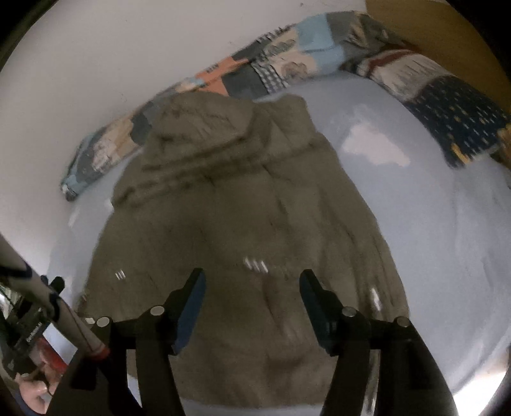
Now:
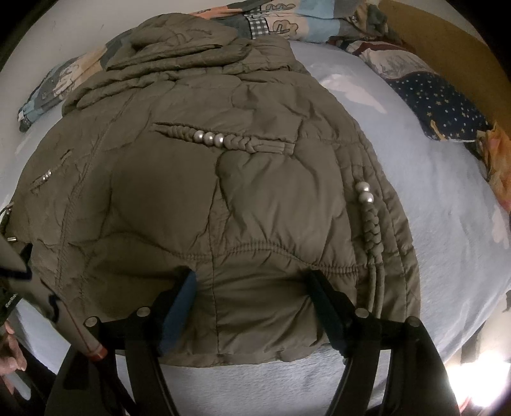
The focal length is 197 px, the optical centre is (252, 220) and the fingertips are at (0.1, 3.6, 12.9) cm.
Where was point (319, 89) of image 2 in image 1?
[340, 181]
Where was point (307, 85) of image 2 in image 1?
[329, 178]
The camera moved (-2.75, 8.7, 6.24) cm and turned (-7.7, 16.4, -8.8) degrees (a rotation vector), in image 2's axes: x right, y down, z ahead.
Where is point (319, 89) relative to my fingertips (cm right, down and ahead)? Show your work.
Match in image 1: (340, 181)
Lens distortion: too large to triangulate
Depth by eye ≈ 20.2 cm
Right of the camera ≈ 8.7 cm
Down from the camera ≈ -16.8 cm
From the fingertips = (right, down, depth) - fingertips = (8.7, -16.8, 20.2) - (0.1, 3.6, 12.9) = (8.6, -20.4, 7.3) cm
Would the fingertips close on that exact spot? no
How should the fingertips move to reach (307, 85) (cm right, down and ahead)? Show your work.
Match in image 1: (329, 178)
Lens distortion: too large to triangulate
Depth by eye ≈ 20.5 cm
Right of the camera ≈ 7.2 cm
Down from the camera ≈ -17.5 cm
From the fingertips = (right, down, depth) - fingertips = (7.2, -17.5, 20.5) - (0.1, 3.6, 12.9) = (7.1, -21.1, 7.6) cm
Would the fingertips close on that exact spot? no
